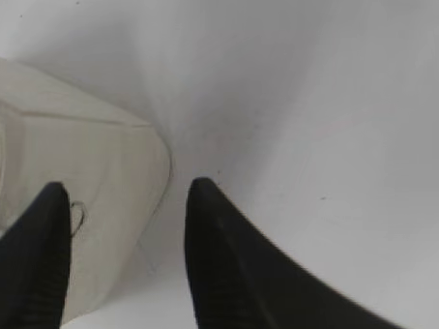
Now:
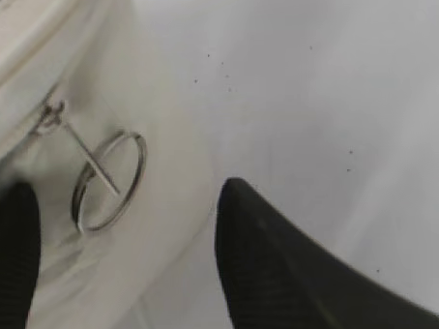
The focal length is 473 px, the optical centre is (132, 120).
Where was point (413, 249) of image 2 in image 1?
[320, 244]
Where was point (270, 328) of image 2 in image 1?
on the gripper
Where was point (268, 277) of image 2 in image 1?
on the gripper
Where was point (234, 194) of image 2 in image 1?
on the gripper
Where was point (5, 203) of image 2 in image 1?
on the gripper
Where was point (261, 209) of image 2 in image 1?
on the gripper
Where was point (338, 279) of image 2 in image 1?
on the gripper
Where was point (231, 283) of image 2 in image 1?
on the gripper
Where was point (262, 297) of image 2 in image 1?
on the gripper
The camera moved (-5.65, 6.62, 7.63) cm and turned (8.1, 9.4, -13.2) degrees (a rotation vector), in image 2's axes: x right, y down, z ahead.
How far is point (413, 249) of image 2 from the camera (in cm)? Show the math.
In image 1: (320, 244)
Lens distortion: small
With the camera's turn undone = (320, 244) rotated by (-8.1, -9.4, 13.2) degrees = (202, 343)
Disparity in x = 202 - 413 = -211 px
Pixels from centre = 202 - 132 = 70 px
Depth = (focal length × move right - pixels from centre × move ahead) / disparity = (473 × (-5.65) - 70 × 7.63) / (-211) = (-2672.45 - 534.1) / (-211) = -3206.55 / (-211) = 15.2 cm
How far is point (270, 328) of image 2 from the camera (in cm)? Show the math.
In image 1: it moves with the camera, so can't triangulate
Depth by eye ≈ 8.4 cm
